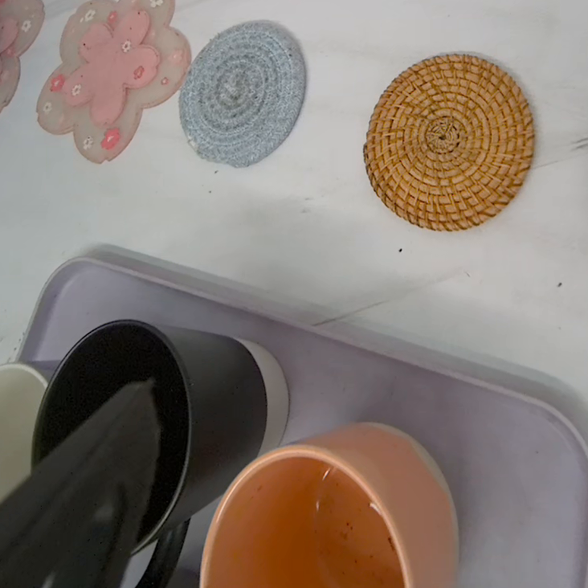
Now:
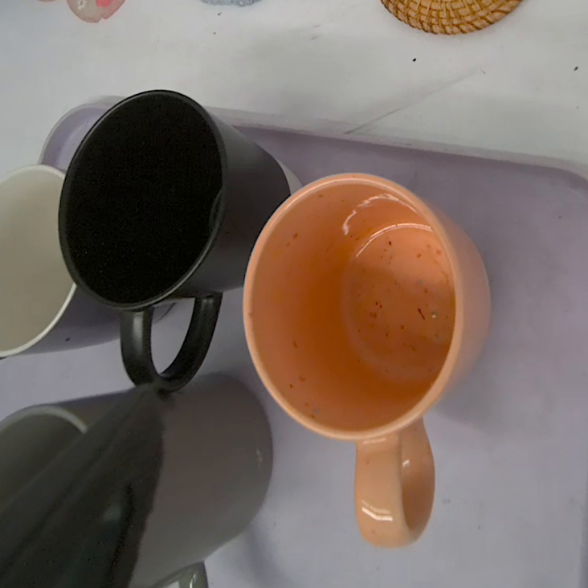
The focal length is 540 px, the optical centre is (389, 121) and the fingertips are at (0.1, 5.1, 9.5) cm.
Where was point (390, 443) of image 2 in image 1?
out of view
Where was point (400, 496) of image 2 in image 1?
out of view
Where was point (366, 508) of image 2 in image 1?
out of view
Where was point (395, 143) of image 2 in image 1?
[374, 346]
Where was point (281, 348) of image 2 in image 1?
out of view
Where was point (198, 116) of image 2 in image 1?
[169, 355]
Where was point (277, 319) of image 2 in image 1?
[234, 586]
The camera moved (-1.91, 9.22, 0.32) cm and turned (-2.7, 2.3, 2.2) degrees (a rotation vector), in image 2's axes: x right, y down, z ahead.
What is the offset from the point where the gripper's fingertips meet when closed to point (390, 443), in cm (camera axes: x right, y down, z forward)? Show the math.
In image 1: out of view, so can't triangulate
Depth by eye ≈ 19.4 cm
Right of the camera ≈ 0.0 cm
Down from the camera ≈ 10.8 cm
Offset = (right, down, depth) − fingertips = (0.0, 10.8, 19.4) − (0.1, 5.1, 9.5) = (-0.1, 5.7, 9.9) cm
Between the fingers? no
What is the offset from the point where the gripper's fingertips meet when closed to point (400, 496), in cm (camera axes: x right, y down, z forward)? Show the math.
In image 1: out of view, so can't triangulate
Depth by eye ≈ 18.8 cm
Right of the camera ≈ 0.4 cm
Down from the camera ≈ 12.2 cm
Offset = (right, down, depth) − fingertips = (0.4, 12.2, 18.8) − (0.1, 5.1, 9.5) = (0.3, 7.1, 9.3) cm
Between the fingers? no
